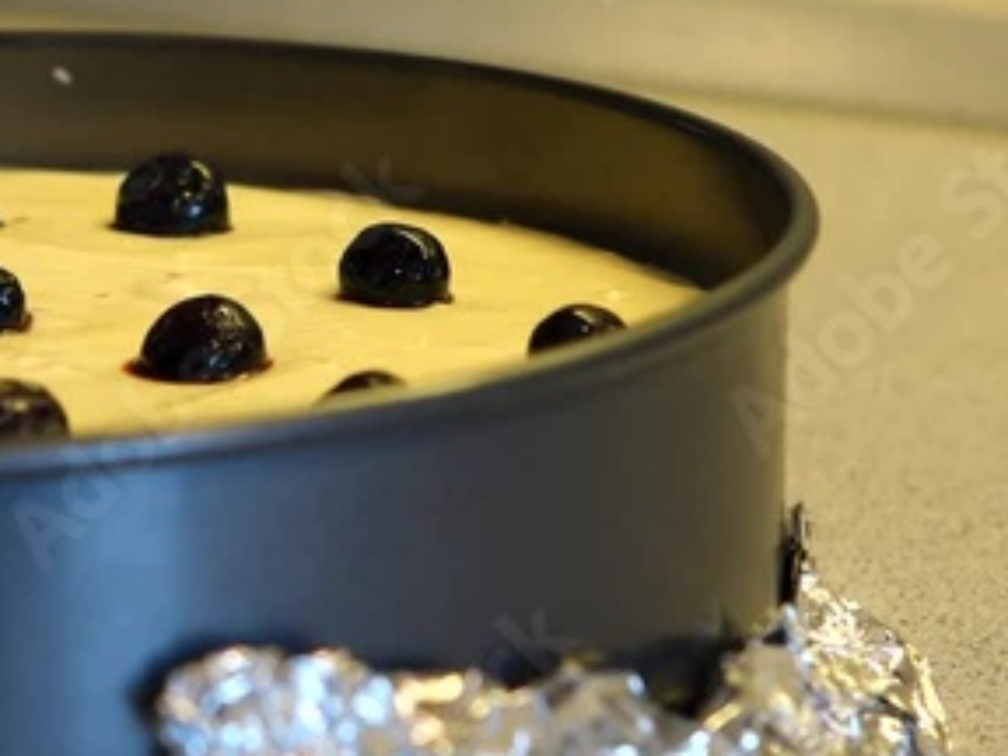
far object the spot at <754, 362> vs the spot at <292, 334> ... The spot at <292, 334>.
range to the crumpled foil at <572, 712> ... 575 millimetres.
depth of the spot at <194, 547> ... 549 millimetres.
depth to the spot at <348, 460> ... 549 millimetres.
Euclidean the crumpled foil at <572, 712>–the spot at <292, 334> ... 170 millimetres.
